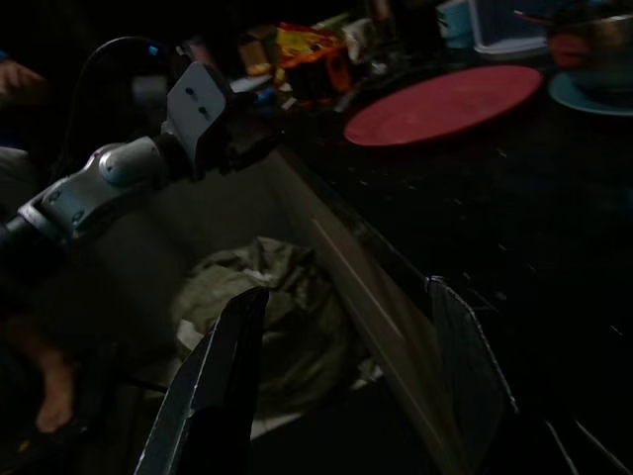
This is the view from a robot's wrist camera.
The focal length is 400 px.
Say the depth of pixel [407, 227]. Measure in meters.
Depth: 0.309 m.
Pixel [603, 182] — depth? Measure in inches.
The camera is 10.4 in from pixel [603, 182].
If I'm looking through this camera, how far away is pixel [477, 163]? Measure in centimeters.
About 34.7 cm from the camera.
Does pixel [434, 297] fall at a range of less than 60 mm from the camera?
No
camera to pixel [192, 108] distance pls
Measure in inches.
Close to 12.0 in.
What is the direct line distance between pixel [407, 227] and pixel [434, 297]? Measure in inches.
I'd say 8.1 in.
